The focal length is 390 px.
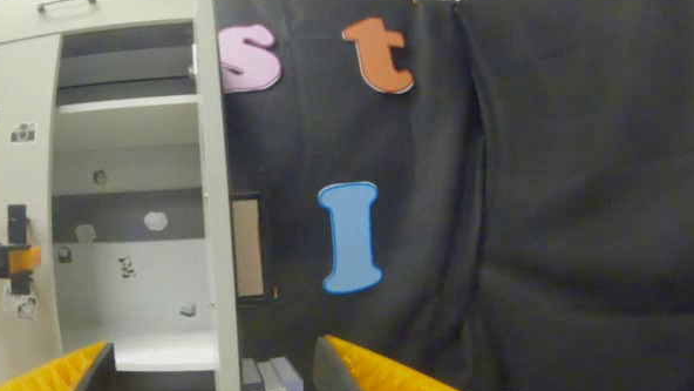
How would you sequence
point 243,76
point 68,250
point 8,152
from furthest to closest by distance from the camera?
point 243,76, point 68,250, point 8,152

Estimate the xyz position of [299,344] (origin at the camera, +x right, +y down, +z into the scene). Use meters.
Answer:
(-0.096, 0.430, 0.891)

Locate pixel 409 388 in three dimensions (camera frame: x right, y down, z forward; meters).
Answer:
(0.028, 0.075, 0.118)

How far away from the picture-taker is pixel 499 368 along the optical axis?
0.942 metres

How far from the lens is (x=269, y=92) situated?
3.019ft

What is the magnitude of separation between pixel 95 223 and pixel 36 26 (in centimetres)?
50.2

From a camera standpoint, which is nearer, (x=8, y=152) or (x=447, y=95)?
(x=8, y=152)

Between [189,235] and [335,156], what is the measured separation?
0.423 m

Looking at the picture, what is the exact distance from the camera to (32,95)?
0.420 m

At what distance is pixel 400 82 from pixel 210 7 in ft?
2.689

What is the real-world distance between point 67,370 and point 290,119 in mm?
889

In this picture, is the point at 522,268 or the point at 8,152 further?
the point at 522,268

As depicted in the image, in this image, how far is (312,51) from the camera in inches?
38.52

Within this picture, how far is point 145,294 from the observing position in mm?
725

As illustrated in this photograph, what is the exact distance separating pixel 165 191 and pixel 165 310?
1.029 ft

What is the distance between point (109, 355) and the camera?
0.405 feet

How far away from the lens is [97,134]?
1.931ft

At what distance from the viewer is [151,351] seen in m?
0.544

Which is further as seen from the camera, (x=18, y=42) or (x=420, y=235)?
(x=420, y=235)

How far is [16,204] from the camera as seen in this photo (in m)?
0.388

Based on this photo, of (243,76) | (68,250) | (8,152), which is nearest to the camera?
(8,152)

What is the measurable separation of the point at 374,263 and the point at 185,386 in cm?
59.1

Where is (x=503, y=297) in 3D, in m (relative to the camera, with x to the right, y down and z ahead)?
(0.469, 0.313, 0.974)
